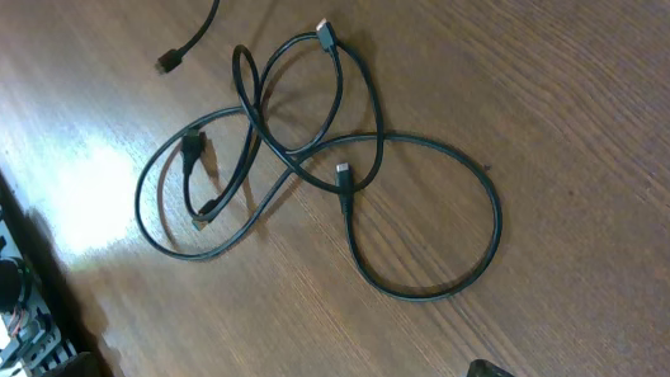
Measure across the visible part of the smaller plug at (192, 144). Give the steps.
True size ~ 4.3 cm
Edge pixels: (192, 130), (192, 170)
Size in pixels = 170 - 130 = 40 px
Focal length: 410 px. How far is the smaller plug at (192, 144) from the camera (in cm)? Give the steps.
Depth = focal length * true size / size in pixels = 410 * 4.3 / 40 = 44.1 cm
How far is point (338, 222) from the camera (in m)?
0.372
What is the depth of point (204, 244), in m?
0.425
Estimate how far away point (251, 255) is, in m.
0.403
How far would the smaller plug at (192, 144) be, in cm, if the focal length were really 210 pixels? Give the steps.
Depth = focal length * true size / size in pixels = 210 * 4.3 / 40 = 22.6 cm
